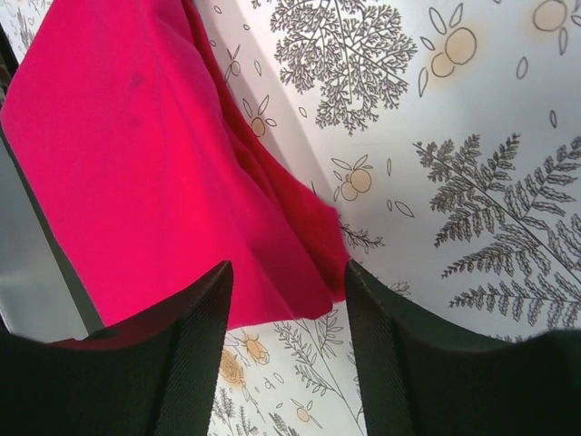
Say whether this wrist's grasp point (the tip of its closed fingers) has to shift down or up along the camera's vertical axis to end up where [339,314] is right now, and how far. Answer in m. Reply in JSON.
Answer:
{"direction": "down", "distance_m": 0.027}

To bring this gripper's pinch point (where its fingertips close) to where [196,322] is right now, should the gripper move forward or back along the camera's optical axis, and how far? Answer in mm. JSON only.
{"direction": "back", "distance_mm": 60}

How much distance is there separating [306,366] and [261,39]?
172 mm

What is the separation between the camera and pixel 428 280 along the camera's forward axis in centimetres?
14.5

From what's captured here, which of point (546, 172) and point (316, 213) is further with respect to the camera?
point (316, 213)

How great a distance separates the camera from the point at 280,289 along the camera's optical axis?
0.502 ft

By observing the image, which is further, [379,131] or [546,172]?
[379,131]

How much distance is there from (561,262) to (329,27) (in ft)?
0.396

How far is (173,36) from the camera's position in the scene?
0.496 ft

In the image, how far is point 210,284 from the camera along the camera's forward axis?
0.368 ft

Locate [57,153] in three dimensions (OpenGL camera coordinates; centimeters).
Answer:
(-16.3, 4.7, -24.6)

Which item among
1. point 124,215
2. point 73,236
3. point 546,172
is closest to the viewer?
point 546,172

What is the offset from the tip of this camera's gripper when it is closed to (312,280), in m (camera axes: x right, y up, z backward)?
(0.011, -0.005, -0.001)

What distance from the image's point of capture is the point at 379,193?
0.149 meters

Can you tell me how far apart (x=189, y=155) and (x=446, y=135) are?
11.5 cm

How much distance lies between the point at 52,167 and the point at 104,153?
0.230ft

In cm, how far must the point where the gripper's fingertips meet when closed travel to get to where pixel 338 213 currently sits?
3.6

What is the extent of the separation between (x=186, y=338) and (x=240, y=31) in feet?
0.485

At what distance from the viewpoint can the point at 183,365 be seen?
0.080m

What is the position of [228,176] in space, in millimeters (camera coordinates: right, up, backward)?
(-26, 19, -147)

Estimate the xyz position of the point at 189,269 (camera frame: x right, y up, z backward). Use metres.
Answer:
(-0.059, -0.027, -0.206)

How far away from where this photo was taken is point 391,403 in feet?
0.248

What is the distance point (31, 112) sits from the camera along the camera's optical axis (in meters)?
0.247

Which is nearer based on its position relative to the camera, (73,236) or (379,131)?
(379,131)

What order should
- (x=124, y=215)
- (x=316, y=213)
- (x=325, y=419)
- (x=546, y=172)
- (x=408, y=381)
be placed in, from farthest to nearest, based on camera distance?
(x=124, y=215) > (x=325, y=419) > (x=316, y=213) > (x=546, y=172) > (x=408, y=381)

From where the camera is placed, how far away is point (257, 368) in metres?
0.231

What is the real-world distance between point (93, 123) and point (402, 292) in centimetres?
19.9
